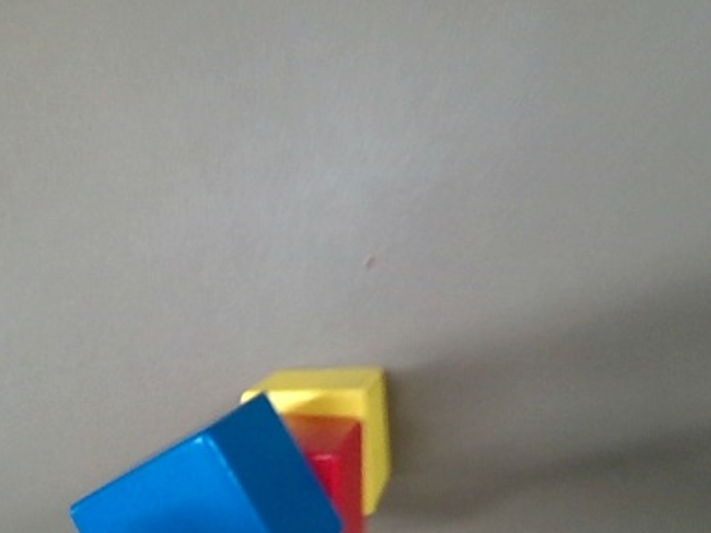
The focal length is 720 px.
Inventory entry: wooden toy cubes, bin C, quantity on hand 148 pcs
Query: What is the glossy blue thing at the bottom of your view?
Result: It's a blue block, seen from above at an angle.
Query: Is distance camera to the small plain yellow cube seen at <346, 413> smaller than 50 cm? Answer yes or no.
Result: yes
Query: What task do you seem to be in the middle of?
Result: Stacking coloured blocks
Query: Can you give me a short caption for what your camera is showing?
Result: Colourful blocks on a plain grey surface
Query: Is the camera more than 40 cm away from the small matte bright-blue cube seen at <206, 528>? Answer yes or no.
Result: no
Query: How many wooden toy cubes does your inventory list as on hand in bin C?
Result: 148 pcs
